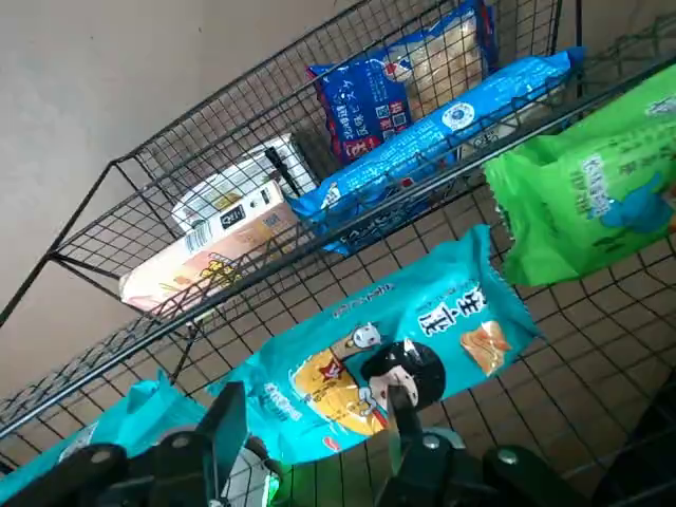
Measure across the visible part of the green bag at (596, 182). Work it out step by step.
Physical size ≈ 4.6 cm
Endpoints: (569, 129), (633, 252)
Size in pixels = sqrt((633 - 569)^2 + (252 - 129)^2) = 139 px
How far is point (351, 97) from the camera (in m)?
0.41
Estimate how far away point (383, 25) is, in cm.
44.1
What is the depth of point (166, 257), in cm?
32.6
